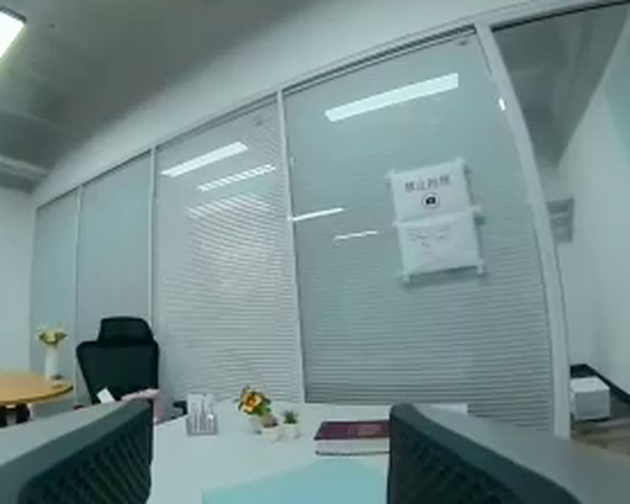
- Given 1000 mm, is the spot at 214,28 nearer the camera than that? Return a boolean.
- False
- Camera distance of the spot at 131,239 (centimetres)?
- 227.5 cm
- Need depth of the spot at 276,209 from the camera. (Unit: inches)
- 70.0 in
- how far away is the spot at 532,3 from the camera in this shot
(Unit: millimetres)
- 1305 mm
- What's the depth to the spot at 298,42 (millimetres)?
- 1837 mm
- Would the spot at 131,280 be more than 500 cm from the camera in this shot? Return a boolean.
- False
